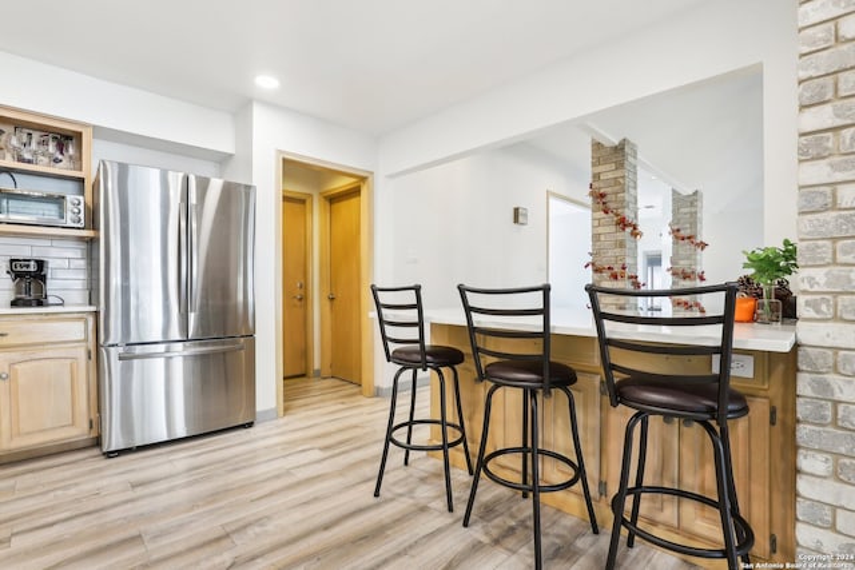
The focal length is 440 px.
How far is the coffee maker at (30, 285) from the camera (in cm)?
296.1
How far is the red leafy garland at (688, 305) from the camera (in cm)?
415.2
